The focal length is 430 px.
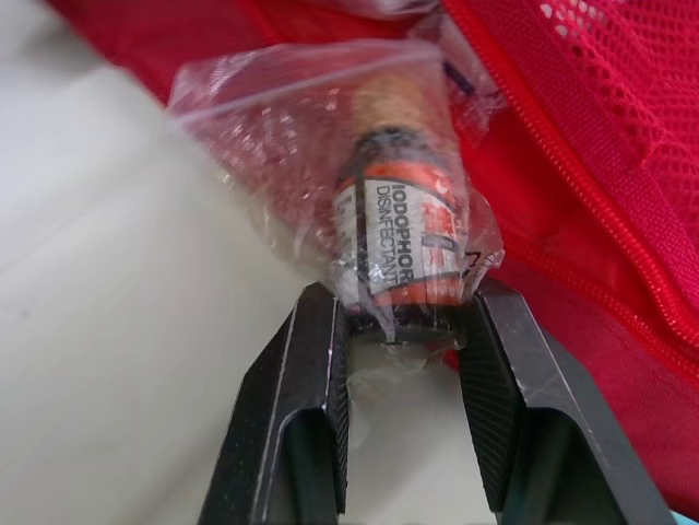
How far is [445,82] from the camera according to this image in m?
0.10

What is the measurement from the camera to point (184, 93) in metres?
0.11

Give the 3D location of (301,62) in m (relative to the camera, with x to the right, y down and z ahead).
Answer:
(-0.012, -0.048, 0.102)

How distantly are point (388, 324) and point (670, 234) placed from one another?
0.07 m

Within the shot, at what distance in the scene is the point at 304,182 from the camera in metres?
0.09

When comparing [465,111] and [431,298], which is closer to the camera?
[431,298]

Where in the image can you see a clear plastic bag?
[399, 235]

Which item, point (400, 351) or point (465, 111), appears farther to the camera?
point (465, 111)

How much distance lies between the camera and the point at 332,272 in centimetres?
8.0

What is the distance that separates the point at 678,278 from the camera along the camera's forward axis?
0.09 metres

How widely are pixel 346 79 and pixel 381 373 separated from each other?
0.218 feet

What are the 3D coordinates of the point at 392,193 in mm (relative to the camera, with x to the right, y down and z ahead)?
(8, -13, 80)

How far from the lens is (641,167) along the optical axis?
8.9 cm

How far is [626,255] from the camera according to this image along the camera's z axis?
3.52 inches

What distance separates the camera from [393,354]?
3.09 inches

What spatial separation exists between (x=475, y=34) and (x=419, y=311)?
6.9 cm

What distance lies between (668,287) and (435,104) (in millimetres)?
63
